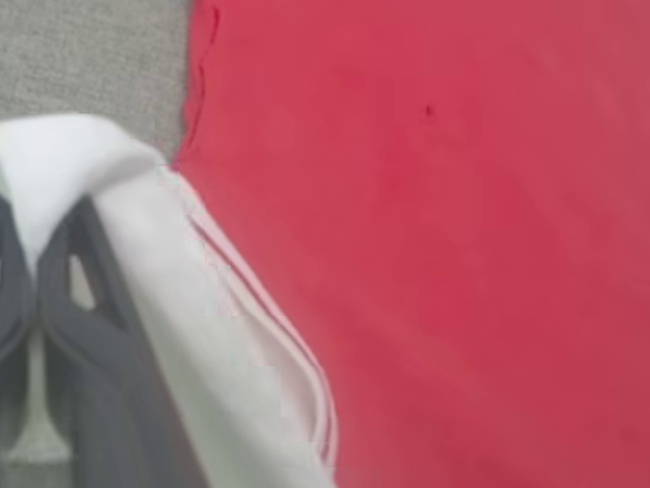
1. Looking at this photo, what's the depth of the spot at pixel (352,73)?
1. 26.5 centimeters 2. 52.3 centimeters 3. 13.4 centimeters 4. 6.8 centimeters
1
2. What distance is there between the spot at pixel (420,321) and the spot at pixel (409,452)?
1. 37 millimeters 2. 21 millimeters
1
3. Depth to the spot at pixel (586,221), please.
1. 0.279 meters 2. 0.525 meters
1
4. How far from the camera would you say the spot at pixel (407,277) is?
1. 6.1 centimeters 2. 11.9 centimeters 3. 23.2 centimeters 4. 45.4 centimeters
3
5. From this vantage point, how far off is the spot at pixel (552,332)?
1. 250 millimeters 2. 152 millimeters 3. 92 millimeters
1
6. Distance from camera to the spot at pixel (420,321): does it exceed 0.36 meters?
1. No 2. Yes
1
